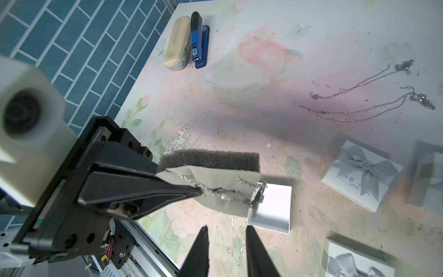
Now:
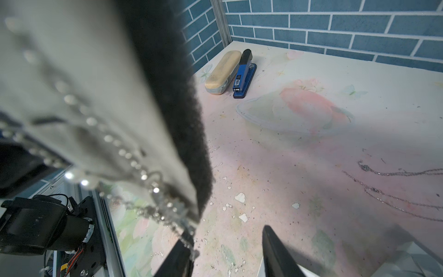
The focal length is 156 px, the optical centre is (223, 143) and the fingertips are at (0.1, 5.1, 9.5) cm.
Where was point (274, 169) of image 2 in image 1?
[247, 122]
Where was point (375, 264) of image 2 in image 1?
[327, 164]
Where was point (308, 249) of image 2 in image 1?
[282, 172]
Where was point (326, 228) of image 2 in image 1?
[293, 153]
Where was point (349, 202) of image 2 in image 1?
[306, 128]
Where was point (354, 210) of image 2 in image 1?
[311, 132]
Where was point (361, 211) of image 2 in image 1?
[315, 131]
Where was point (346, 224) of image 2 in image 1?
[306, 145]
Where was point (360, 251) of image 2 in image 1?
[317, 160]
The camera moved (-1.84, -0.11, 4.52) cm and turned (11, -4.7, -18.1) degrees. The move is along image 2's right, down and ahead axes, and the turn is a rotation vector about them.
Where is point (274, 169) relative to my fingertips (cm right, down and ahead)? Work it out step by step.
In image 1: (247, 122)
Lens distortion: small, but non-square pixels can throw off triangulation
Depth by eye ≈ 31.8 cm
Right of the camera ≈ 10.5 cm
Down from the camera ≈ 4.9 cm
From the fingertips = (right, down, depth) - fingertips = (10.5, 4.9, 31.8) - (0.1, 5.1, 9.5) = (10.4, -0.2, 22.3) cm
Between the fingers? no
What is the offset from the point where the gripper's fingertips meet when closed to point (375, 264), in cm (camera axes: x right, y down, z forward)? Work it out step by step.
In image 1: (327, 164)
Lens distortion: small
With the camera's turn undone = (327, 164) rotated by (-11, 4.7, 18.1) degrees = (336, 236)
Shift in x = 336 - 375 = -39 px
Pixels from centre = 336 - 223 = 113 px
Depth = (focal length * move right - pixels from centre * move ahead) / shift = (156 * (-1.84) - 113 * 4.52) / (-39) = (-287.04 - 510.76) / (-39) = -797.8 / (-39) = 20.5 cm
Right of the camera ≈ 20.0 cm
Down from the camera ≈ 14.9 cm
From the fingertips = (right, down, depth) - fingertips = (20.0, 14.9, 20.5) - (0.1, 5.1, 9.5) = (19.9, 9.8, 11.0) cm
Between the fingers? no
